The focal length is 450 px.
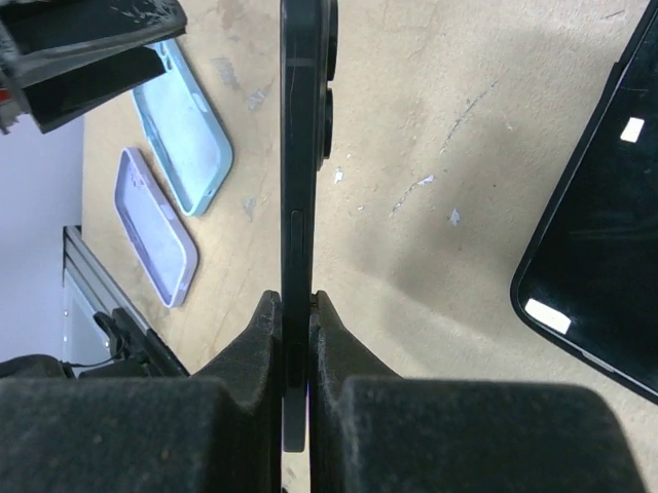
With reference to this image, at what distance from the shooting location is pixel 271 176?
28.3 centimetres

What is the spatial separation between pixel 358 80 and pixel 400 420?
21.7cm

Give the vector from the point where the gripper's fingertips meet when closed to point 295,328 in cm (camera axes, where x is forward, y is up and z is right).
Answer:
(-4.5, -0.1, 0.3)

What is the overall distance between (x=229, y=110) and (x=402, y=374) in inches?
8.12

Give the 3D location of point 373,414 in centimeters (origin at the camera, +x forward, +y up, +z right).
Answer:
(3.3, -1.3, 0.3)

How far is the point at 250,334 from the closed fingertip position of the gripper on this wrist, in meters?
0.048

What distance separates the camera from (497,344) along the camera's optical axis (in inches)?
7.62

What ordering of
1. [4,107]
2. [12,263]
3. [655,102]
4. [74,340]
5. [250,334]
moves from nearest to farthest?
1. [250,334]
2. [655,102]
3. [4,107]
4. [12,263]
5. [74,340]

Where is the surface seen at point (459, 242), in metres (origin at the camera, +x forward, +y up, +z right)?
(0.200, 0.001, 0.057)

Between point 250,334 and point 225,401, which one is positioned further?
point 250,334

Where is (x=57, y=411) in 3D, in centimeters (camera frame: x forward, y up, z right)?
(3.2, -1.2, -2.0)

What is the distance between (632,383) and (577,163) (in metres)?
0.075

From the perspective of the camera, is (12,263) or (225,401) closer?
(225,401)

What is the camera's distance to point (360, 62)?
226mm

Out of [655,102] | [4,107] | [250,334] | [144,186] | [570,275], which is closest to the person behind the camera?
[250,334]

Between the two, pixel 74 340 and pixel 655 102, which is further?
pixel 74 340

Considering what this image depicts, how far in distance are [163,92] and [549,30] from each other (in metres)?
0.294

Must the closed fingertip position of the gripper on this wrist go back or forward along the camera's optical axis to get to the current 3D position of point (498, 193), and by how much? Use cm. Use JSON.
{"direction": "forward", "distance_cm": 3.7}

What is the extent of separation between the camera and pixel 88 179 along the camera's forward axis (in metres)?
0.524

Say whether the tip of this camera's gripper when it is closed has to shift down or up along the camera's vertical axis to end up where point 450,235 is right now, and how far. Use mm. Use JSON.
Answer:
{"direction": "up", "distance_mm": 22}

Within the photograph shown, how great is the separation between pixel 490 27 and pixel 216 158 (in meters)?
0.201

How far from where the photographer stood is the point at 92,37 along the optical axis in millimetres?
184

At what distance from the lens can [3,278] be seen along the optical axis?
0.565m

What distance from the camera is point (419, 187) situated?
0.211 metres

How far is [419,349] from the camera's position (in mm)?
221

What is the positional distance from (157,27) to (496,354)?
20.9cm

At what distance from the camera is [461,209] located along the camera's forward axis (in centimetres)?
19.8
